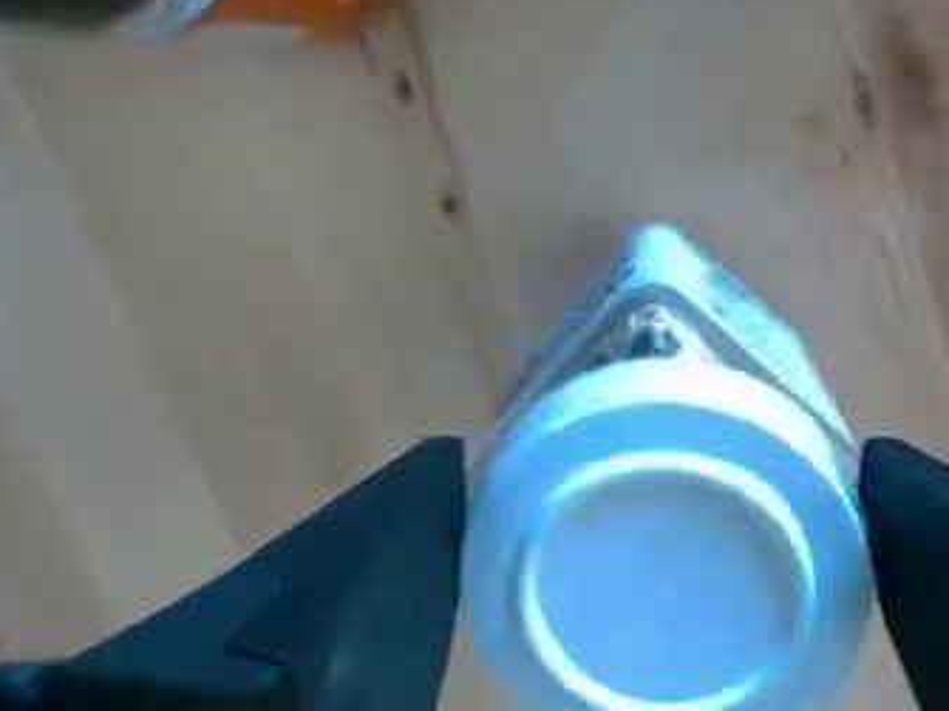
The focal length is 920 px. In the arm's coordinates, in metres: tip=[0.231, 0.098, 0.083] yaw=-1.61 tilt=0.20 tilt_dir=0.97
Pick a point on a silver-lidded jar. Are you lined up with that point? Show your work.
Silver-lidded jar: pixel (667, 556)
Spot straight below the gripper: (662, 475)
Error right in the picture ≈ 0.002 m
Error up in the picture ≈ 0.000 m
Picture right, in the arm's axes = (cos(yaw), sin(yaw)) = (cos(-1.61), sin(-1.61)) = (-0.039, -0.999)
Picture up, in the arm's axes = (-sin(yaw), cos(yaw)) = (0.999, -0.039)
Move = error right × picture right + error up × picture up = 0.002 × (-0.039, -0.999) + 0.000 × (0.999, -0.039) = (0.000, -0.002) m
Target = tip + move = (0.231, 0.098) + (0.000, -0.002) = (0.231, 0.096) m
Length of the move = √(0.000² + (-0.002)²) = 0.002 m
Lined up (within 0.02 m)? 0.002 < 0.02, so yes
